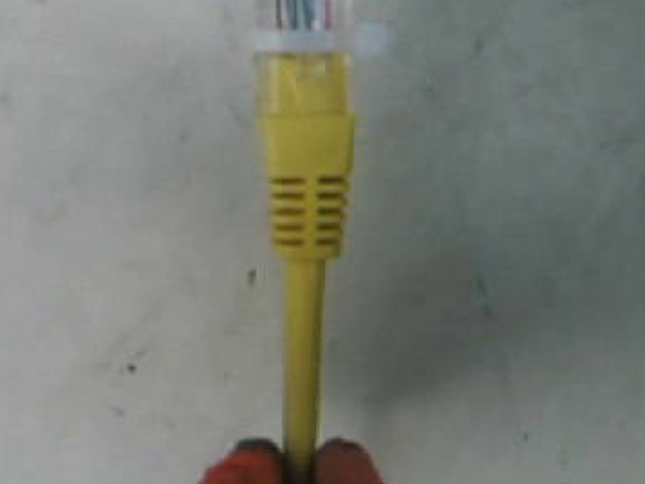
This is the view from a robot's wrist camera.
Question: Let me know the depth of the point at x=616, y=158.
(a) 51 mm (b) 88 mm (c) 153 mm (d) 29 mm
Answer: c

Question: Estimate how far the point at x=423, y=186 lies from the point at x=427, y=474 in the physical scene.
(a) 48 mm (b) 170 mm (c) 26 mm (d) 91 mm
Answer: a

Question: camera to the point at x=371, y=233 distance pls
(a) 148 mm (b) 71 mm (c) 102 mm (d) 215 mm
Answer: a

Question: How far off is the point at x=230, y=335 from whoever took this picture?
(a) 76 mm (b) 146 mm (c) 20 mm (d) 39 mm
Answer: b

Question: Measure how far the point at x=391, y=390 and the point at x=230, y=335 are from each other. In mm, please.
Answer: 29 mm

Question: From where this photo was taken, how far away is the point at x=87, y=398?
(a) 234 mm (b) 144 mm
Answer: b

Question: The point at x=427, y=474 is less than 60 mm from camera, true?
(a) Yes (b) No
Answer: b

